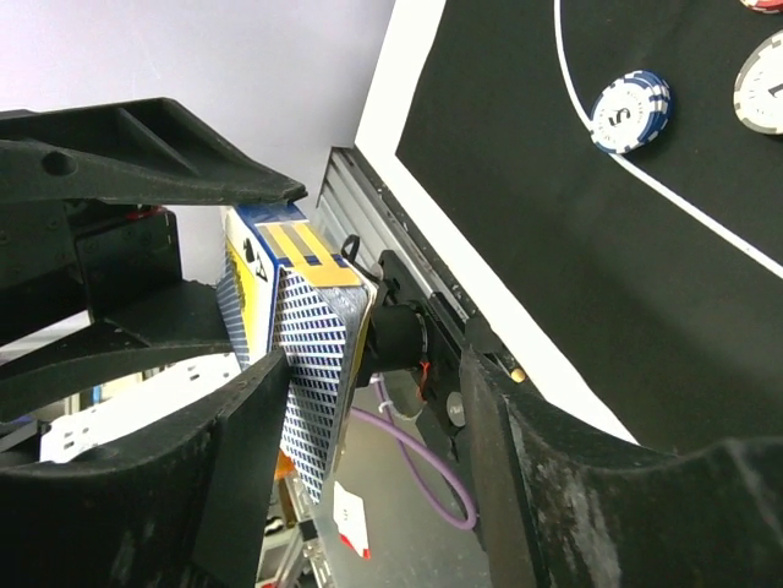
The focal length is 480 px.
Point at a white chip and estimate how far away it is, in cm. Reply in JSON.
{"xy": [765, 79], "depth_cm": 20.9}
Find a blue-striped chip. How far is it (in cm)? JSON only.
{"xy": [630, 110], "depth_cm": 26.0}
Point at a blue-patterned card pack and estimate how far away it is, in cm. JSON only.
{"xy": [300, 331], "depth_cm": 13.9}
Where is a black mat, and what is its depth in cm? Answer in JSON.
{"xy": [551, 221], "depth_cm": 33.3}
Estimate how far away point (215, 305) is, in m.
0.23
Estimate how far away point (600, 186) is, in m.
0.30
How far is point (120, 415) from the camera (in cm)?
37.0
